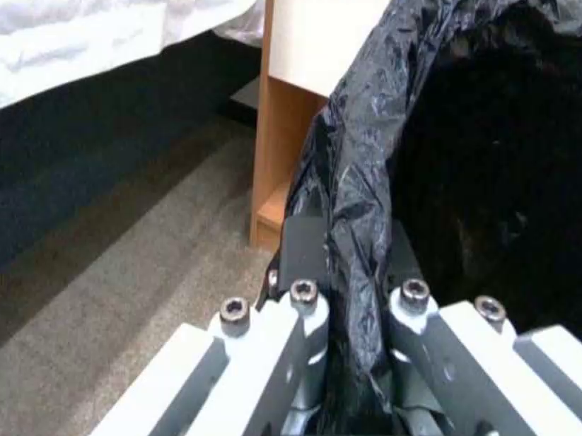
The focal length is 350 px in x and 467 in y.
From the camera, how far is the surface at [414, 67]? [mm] 117
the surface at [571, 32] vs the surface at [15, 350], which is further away surface at [15, 350]
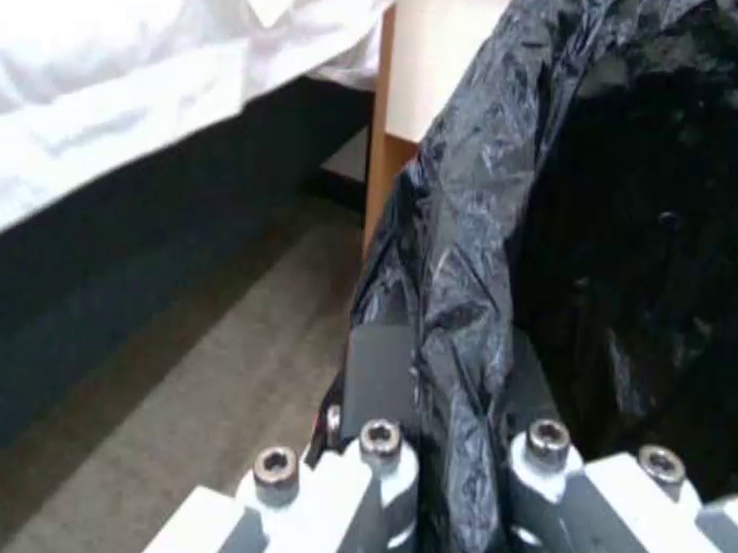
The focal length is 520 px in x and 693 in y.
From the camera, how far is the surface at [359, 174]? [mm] 1072
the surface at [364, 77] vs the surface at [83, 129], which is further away surface at [364, 77]
